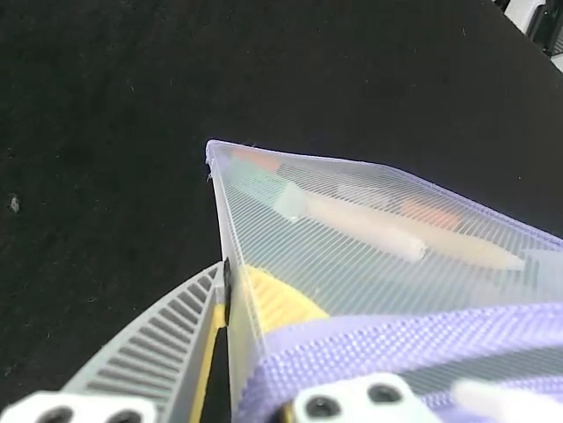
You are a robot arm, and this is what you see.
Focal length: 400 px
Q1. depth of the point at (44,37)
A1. 26.9 cm.

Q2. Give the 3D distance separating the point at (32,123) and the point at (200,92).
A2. 11.5 cm.

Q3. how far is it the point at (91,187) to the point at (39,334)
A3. 10.2 cm.

